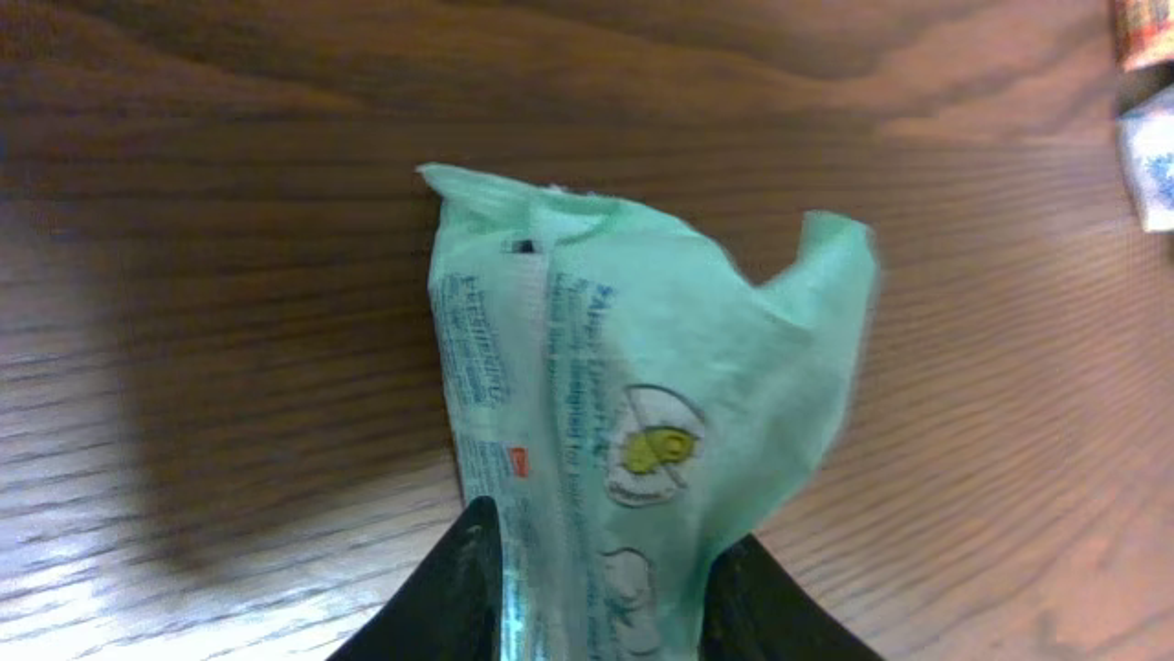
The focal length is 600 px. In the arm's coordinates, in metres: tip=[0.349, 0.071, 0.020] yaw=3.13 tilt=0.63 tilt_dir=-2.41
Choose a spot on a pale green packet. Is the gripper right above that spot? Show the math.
Pale green packet: at (650, 375)
Where the gripper would land: (580, 546)
Offset right in the image ≈ 0.003 m
Offset up in the image ≈ 0.029 m
Image right, in the arm's axes = (cos(yaw), sin(yaw)) = (cos(3.13), sin(3.13)) = (-1.000, 0.012)
Image up, in the arm's axes = (-sin(yaw), cos(yaw)) = (-0.012, -1.000)
Move = offset right · image right + offset up · image up = 0.003 · (-1.000, 0.012) + 0.029 · (-0.012, -1.000) = (-0.003, -0.029) m
Target = tip + move = (0.349, 0.071) + (-0.003, -0.029) = (0.346, 0.042) m
Distance to move = √((-0.003)² + (-0.029)²) = 0.029 m
Lined up (within 0.02 m)? 0.029 ≥ 0.02, so no
